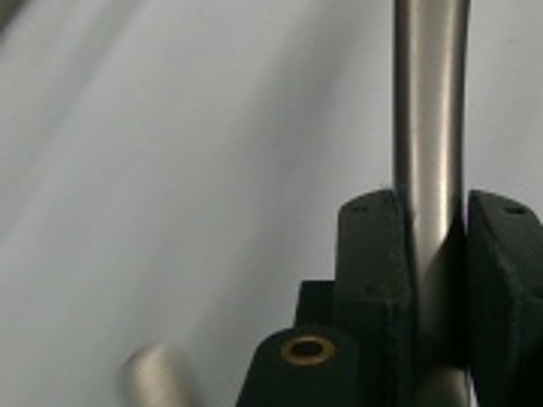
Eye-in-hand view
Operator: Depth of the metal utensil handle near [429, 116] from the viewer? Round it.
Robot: I'd say 0.09 m.
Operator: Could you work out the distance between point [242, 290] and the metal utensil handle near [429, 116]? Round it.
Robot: They're about 0.09 m apart.
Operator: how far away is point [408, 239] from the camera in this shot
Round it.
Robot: The depth is 0.09 m.
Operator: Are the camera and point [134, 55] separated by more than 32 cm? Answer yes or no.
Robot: no
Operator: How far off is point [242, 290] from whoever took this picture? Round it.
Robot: 0.17 m, roughly.
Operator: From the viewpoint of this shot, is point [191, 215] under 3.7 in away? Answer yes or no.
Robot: no
